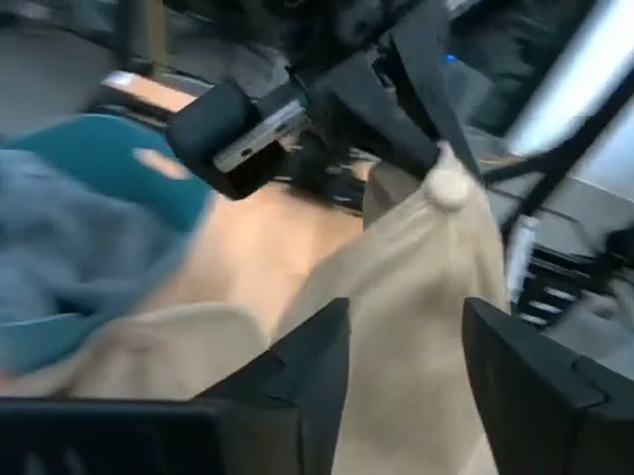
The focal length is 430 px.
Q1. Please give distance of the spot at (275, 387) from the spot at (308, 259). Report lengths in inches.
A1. 22.5 inches.

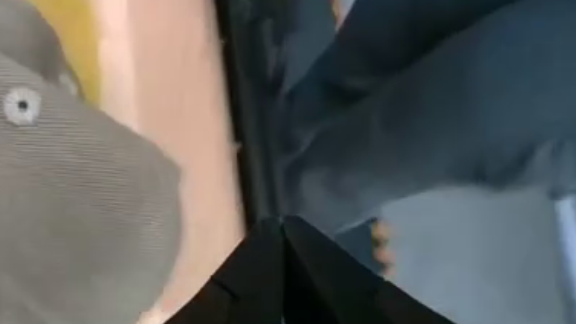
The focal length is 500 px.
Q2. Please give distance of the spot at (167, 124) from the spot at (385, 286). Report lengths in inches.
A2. 7.6 inches.

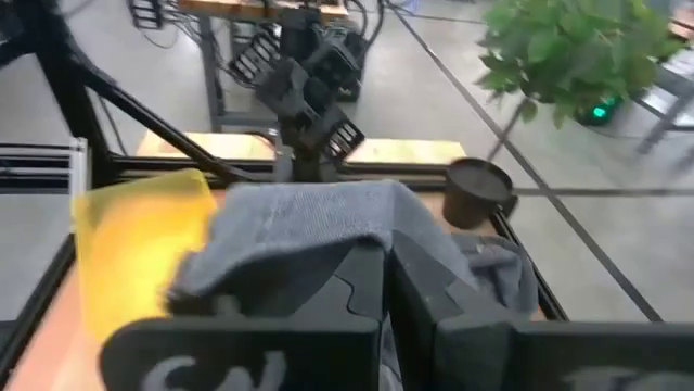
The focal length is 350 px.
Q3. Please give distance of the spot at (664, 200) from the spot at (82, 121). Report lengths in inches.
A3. 117.3 inches.

